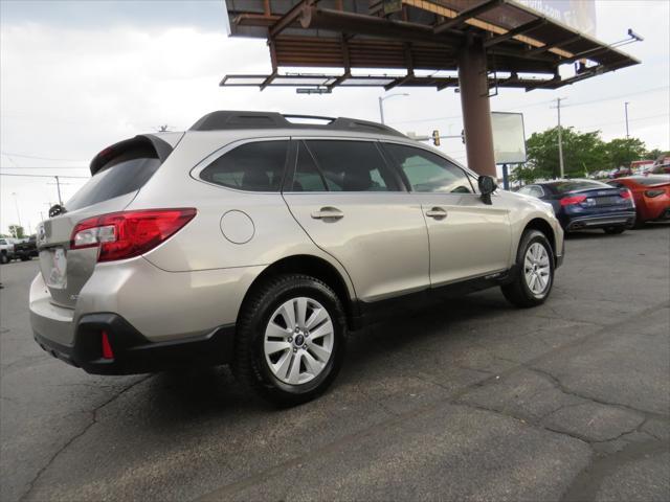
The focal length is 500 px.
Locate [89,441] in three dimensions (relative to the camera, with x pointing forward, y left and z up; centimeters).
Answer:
(291, 144, -112)

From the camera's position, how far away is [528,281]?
16.3ft

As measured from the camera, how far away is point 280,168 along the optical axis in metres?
3.24

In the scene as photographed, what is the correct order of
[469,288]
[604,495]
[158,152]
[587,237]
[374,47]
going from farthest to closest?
[374,47], [587,237], [469,288], [158,152], [604,495]

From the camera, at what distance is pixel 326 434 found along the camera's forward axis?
268 cm

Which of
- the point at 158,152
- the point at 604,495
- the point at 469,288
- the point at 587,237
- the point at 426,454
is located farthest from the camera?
the point at 587,237

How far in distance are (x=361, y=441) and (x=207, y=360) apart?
36.4 inches

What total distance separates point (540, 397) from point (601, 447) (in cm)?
58

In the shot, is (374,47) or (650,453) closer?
(650,453)

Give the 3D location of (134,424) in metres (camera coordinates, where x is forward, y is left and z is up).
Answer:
(3.09, 1.25, -1.08)

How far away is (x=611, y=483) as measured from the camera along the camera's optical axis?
206 cm

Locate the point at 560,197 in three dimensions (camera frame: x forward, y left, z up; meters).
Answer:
(10.88, -4.94, 1.18)

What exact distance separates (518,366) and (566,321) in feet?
4.37

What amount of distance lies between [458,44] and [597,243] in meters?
6.92

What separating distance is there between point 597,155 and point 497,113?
52465 millimetres

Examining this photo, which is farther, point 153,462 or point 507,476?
point 153,462

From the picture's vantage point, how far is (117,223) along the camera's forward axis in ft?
8.34

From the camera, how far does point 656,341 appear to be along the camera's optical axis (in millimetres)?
3764

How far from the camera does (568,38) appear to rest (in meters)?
13.8

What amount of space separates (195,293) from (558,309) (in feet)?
12.5

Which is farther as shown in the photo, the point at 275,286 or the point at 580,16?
the point at 580,16

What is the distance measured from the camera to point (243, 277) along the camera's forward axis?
276 centimetres

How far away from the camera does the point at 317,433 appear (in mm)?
2701
